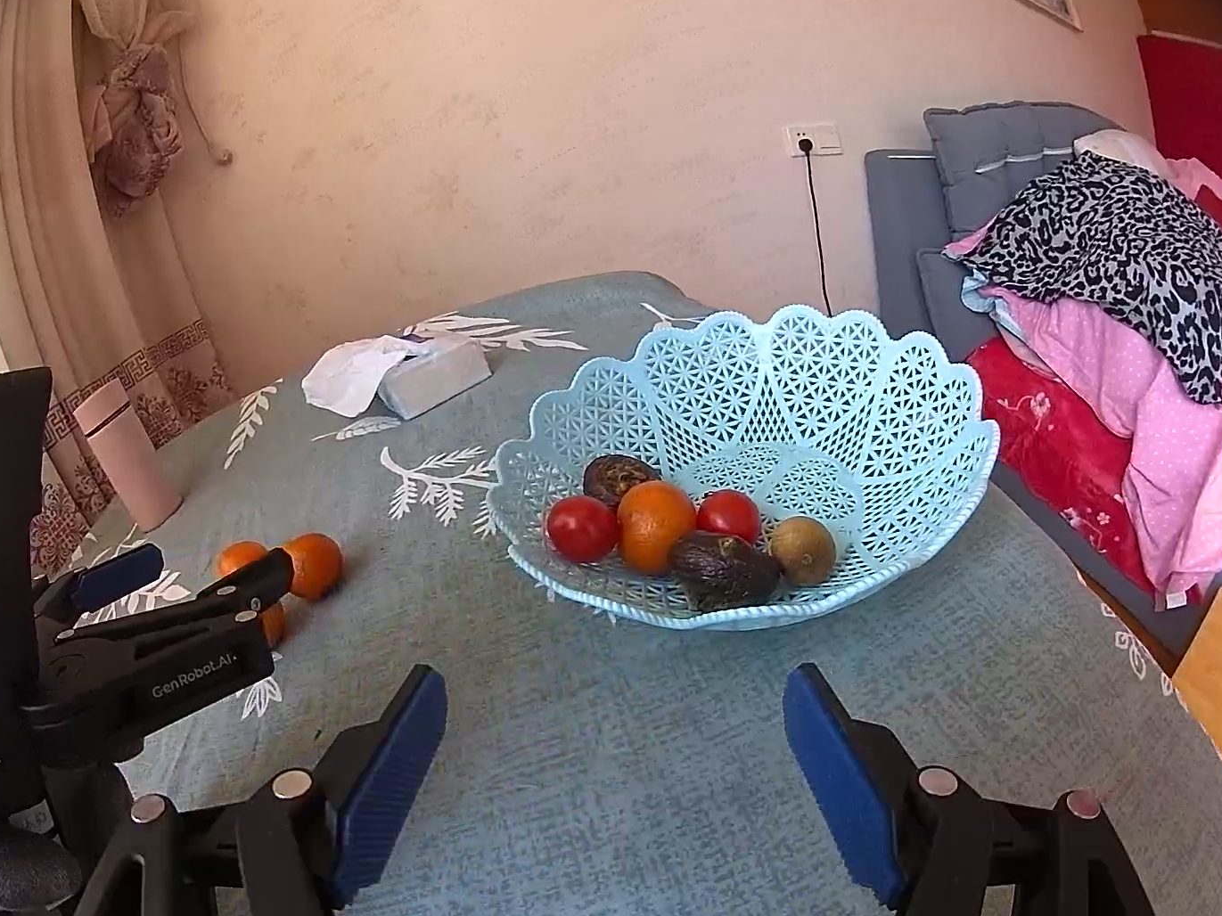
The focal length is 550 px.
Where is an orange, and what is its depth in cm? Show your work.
Position in the image: (658, 512)
Opposite edges: (624, 562), (677, 487)
Apparent size = sqrt((677 - 624)^2 + (562 - 487)^2) = 92 px
True size: about 3.7 cm
Distance from the camera = focal length * true size / apparent size = 550 * 3.7 / 92 = 22.1 cm
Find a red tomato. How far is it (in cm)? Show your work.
Position in the image: (583, 528)
Opposite edges: (557, 502), (607, 553)
Apparent size = sqrt((607 - 557)^2 + (553 - 502)^2) = 71 px
True size: about 2.8 cm
Distance from the camera = focal length * true size / apparent size = 550 * 2.8 / 71 = 21.7 cm
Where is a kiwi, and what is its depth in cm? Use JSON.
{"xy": [801, 544], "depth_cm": 19.4}
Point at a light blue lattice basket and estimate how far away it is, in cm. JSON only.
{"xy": [850, 428], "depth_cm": 25.9}
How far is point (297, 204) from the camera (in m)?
0.887
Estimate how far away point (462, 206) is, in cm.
100.5
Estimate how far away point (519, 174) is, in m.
1.000
